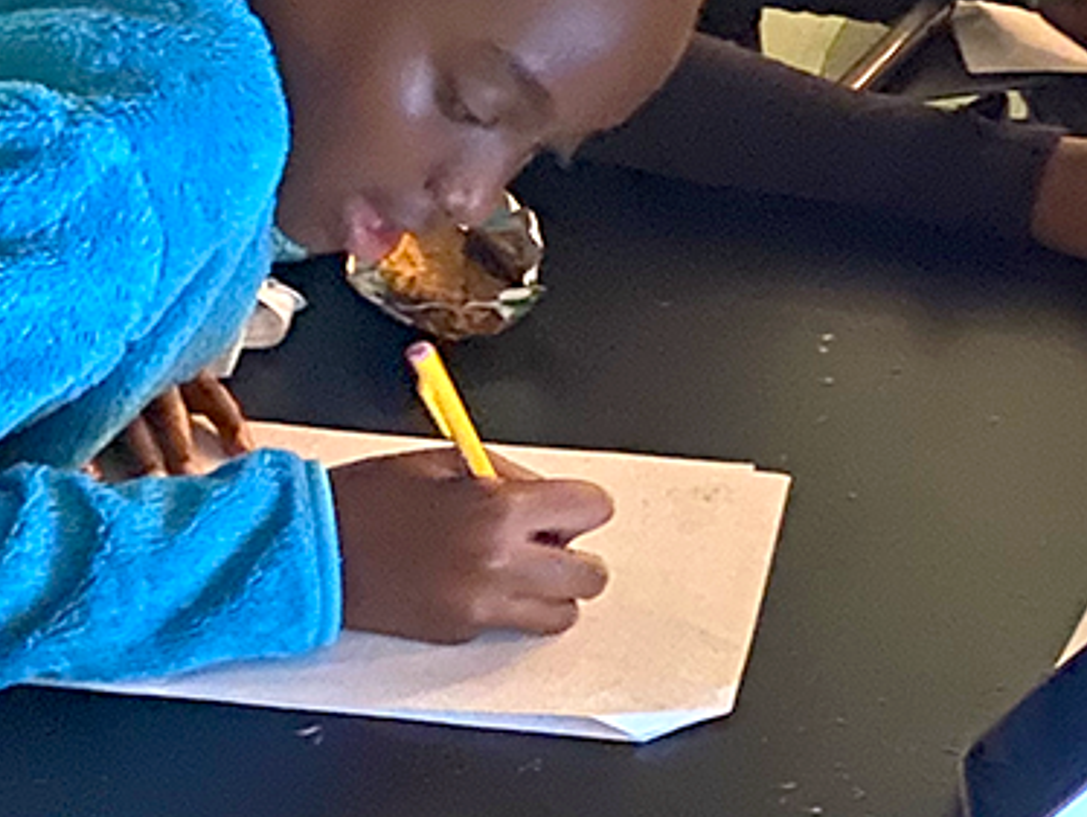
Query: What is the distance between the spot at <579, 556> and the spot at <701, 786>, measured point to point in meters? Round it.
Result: Close to 0.1 metres.
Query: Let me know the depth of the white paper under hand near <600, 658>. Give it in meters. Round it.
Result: I'd estimate 1.4 metres.
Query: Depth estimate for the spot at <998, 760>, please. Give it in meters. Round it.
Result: Somewhere near 1.3 metres.
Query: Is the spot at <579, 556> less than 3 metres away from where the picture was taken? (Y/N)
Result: Y
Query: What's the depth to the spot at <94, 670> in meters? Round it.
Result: The spot at <94, 670> sits about 1.3 metres away.
